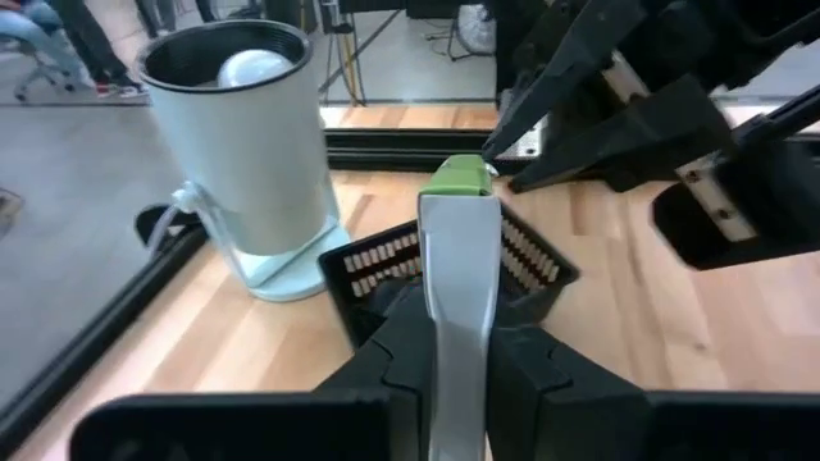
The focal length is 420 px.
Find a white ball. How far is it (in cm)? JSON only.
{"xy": [251, 65], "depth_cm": 26.1}
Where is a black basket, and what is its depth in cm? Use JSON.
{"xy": [379, 258], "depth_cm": 32.9}
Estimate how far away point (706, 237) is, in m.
0.19
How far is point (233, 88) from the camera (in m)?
0.23
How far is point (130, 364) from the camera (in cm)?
31.9
